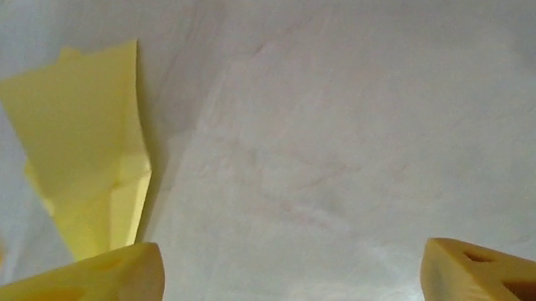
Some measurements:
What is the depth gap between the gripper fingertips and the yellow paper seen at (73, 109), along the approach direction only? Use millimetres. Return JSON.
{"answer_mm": 183}
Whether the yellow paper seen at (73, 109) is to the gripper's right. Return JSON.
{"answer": false}
